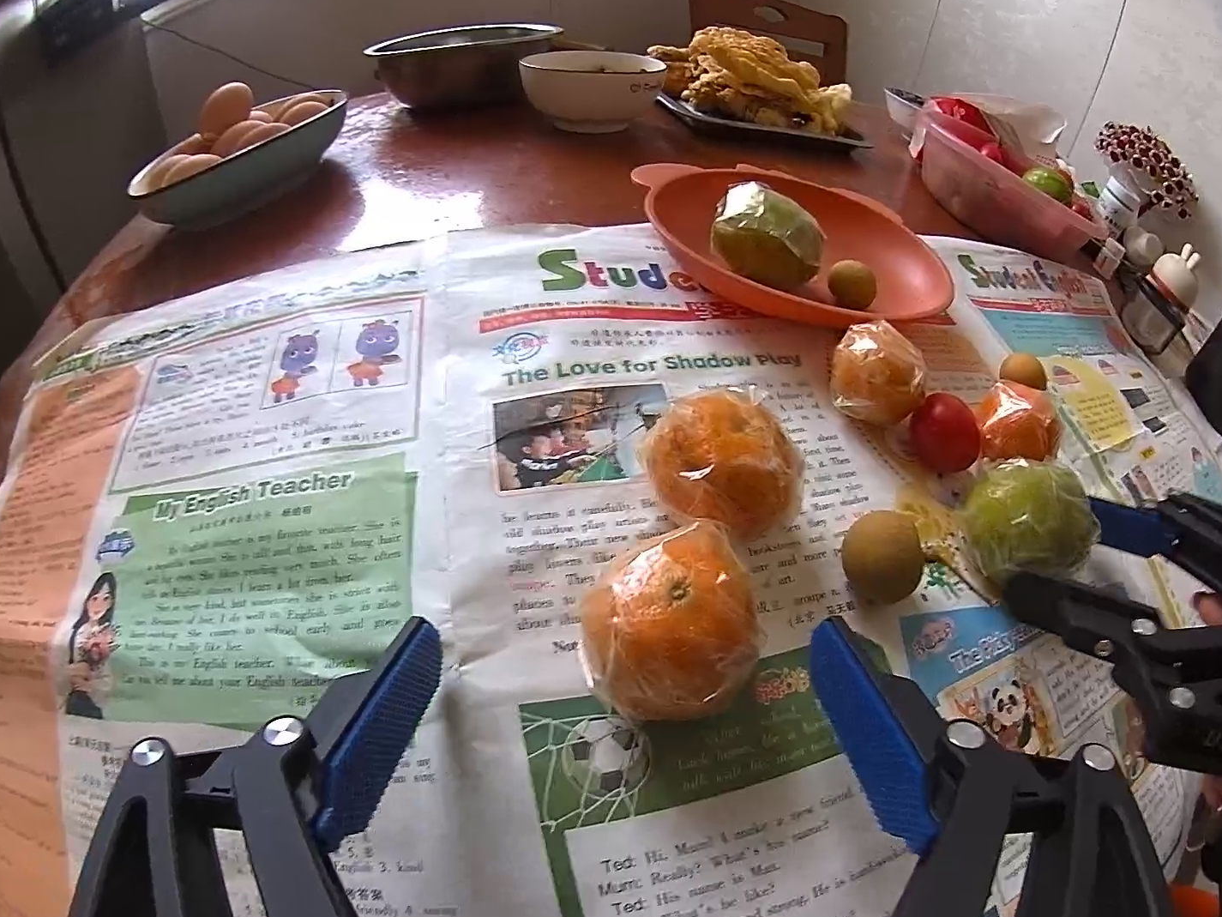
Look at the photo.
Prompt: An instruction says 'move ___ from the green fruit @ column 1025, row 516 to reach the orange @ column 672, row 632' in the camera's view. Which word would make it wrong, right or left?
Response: Right.

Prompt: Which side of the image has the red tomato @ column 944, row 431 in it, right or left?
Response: Right.

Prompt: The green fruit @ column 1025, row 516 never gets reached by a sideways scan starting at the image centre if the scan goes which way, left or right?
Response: Left.

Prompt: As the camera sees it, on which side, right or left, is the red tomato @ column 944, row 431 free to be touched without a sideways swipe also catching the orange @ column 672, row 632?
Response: Right.

